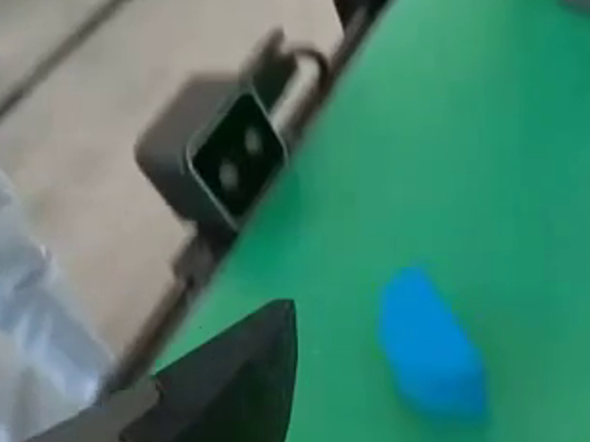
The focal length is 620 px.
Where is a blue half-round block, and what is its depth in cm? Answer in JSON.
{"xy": [435, 360], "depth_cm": 17.1}
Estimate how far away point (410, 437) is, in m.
0.189
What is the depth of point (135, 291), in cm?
122.0
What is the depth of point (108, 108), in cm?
160.4
